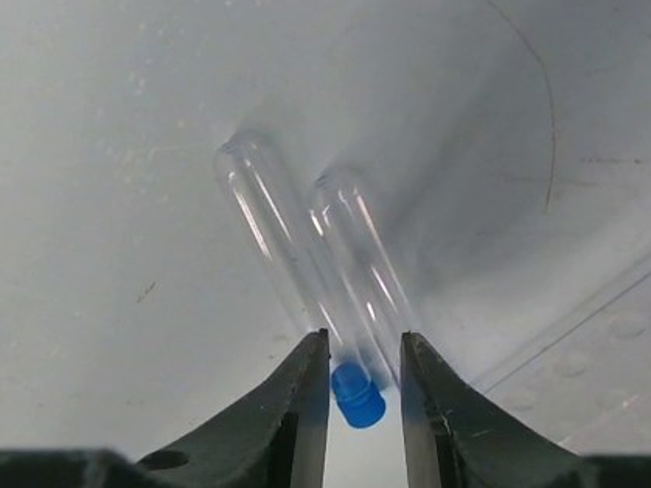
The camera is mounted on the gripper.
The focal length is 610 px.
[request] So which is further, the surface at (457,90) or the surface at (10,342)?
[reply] The surface at (10,342).
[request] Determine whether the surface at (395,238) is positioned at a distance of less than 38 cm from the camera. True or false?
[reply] True.
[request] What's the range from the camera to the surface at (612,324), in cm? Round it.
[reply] Approx. 16 cm.
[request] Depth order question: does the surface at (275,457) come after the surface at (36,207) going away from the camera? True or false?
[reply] False.
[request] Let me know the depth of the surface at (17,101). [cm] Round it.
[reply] Approx. 15 cm.
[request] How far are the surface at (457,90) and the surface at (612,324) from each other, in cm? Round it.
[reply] Approx. 8 cm.
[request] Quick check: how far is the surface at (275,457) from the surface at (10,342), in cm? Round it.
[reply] Approx. 15 cm.
